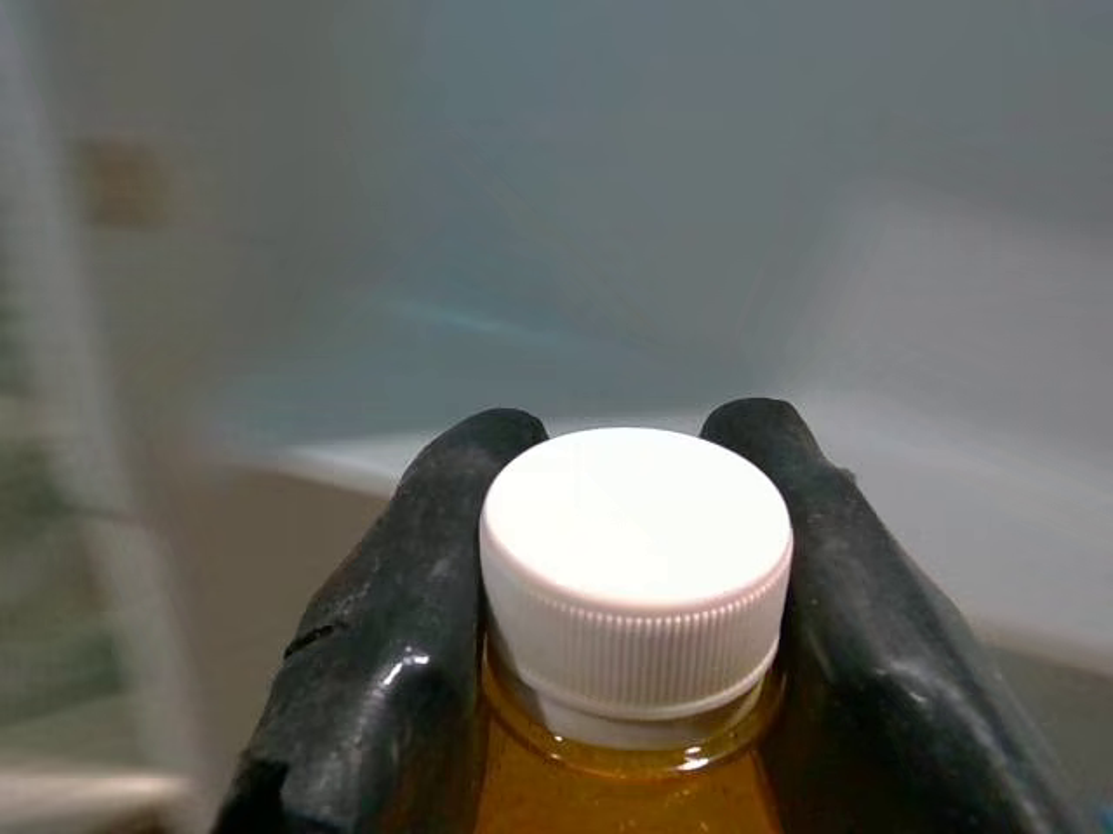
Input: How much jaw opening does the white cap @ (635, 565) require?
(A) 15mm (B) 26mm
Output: (B)
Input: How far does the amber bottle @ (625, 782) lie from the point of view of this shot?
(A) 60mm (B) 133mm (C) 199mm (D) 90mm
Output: (A)
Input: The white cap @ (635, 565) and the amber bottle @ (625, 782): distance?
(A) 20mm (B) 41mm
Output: (A)
